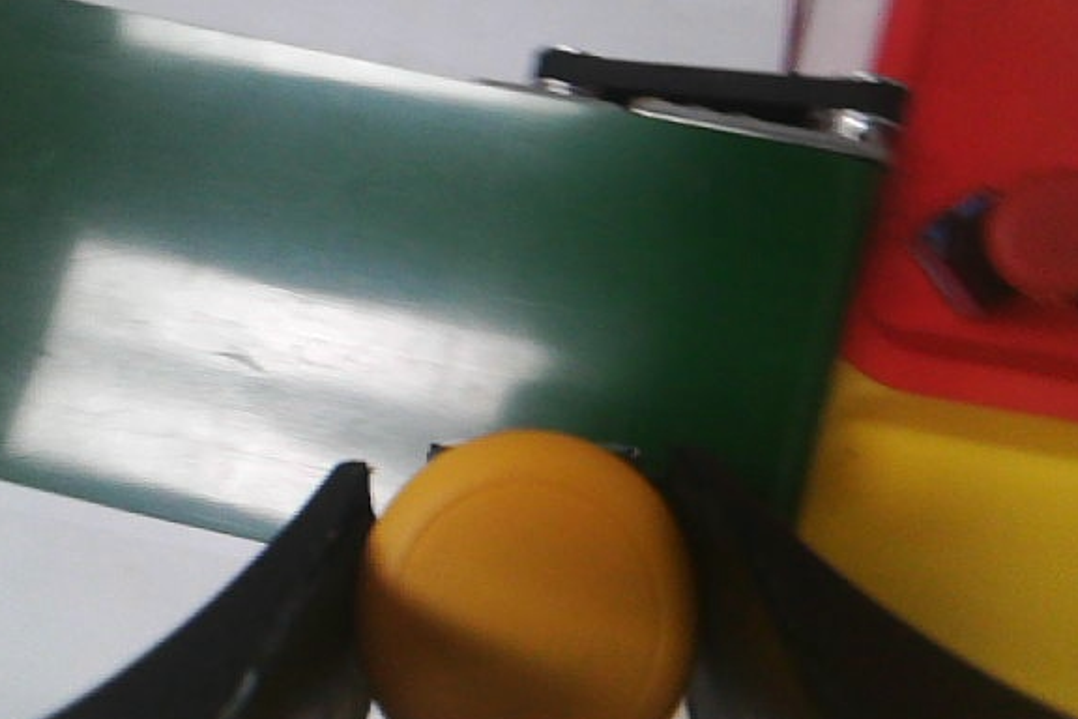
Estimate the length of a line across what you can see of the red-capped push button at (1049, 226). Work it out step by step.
Actual span ~ 3.5 cm
Edges: (1049, 173), (1049, 298)
Span in the image = 298 - 173 = 125 px
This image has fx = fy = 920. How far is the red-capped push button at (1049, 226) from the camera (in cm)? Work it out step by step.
Distance = focal length * actual span / span in the image = 920 * 3.5 / 125 = 25.8 cm
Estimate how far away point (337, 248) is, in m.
0.280
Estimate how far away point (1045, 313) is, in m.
0.327
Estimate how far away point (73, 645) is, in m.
0.337
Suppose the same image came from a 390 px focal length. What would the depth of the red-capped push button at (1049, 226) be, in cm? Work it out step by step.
Distance = focal length * actual span / span in the image = 390 * 3.5 / 125 = 10.9 cm
